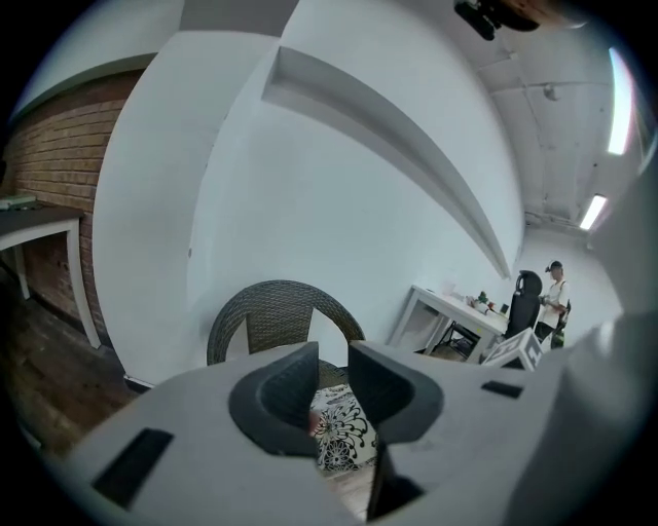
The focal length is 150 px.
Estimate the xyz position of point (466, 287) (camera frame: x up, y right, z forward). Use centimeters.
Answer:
(-28.0, 156.3, 143.9)

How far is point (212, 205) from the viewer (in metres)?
0.41

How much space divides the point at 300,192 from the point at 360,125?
1.413 feet

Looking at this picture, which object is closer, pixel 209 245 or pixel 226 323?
pixel 226 323

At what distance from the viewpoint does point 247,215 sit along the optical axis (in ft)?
1.69

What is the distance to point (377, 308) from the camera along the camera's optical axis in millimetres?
904

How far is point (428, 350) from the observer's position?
1443mm

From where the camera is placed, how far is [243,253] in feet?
1.79

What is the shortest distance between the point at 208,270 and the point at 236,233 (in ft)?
0.58

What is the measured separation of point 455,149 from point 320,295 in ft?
3.57

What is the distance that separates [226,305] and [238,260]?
22.2 centimetres

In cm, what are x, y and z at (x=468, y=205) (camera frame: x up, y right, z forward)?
(46.0, 111.1, 96.4)

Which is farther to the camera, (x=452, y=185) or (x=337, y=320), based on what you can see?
(x=452, y=185)

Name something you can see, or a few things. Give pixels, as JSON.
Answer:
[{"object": "person", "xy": [555, 293]}, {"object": "cushion", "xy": [339, 433]}]

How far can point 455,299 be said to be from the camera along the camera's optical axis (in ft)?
3.06

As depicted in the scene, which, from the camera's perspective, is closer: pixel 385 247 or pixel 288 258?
pixel 288 258

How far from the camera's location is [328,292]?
738 millimetres

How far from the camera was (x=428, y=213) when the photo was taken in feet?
2.82
